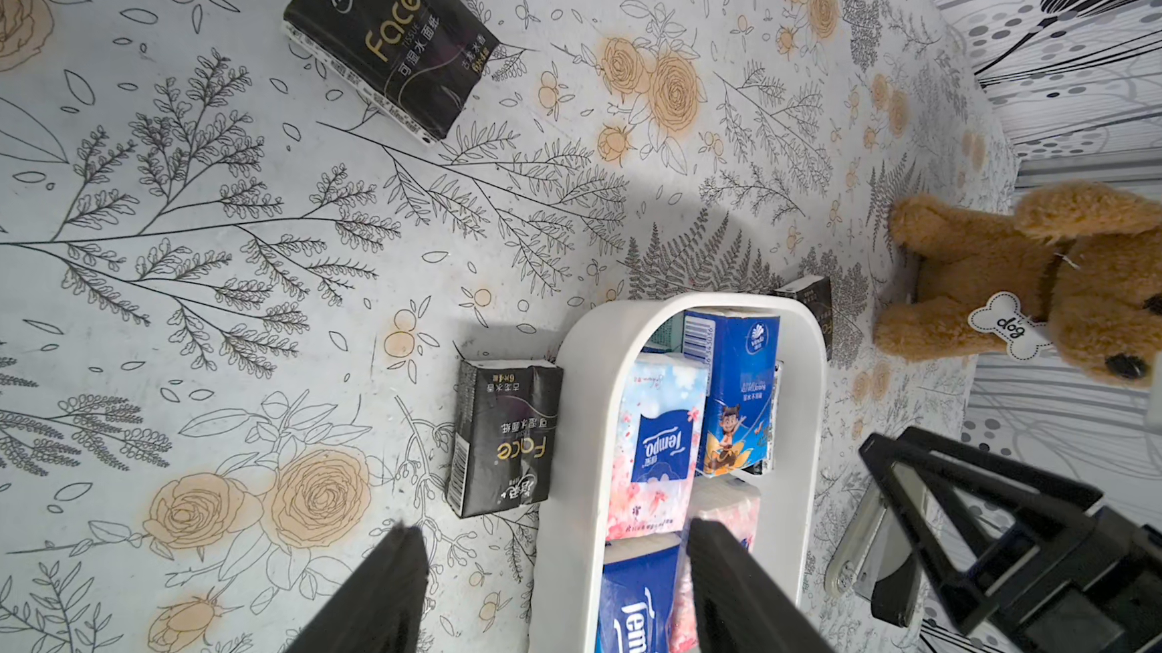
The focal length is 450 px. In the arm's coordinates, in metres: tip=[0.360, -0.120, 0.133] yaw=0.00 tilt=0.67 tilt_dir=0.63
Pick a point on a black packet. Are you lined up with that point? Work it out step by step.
Black packet: pixel (374, 12)
Going straight down, the gripper lands at: (396, 386)
Offset right in the picture ≈ -0.010 m
Offset up in the picture ≈ 0.134 m
Picture right, in the arm's axes = (cos(yaw), sin(yaw)) = (cos(0.00), sin(0.00)) = (1.000, 0.000)
Picture up, in the arm's axes = (-sin(yaw), cos(yaw)) = (0.000, 1.000)
Move = offset right * picture right + offset up * picture up = -0.010 * (1.000, 0.000) + 0.134 * (0.000, 1.000) = (-0.010, 0.134) m
Target = tip + move = (0.360, -0.120) + (-0.010, 0.134) = (0.350, 0.014) m
Length of the move = sqrt((-0.010)^2 + 0.134^2) = 0.134 m
Lined up (within 0.02 m)? 0.134 >= 0.02, so no
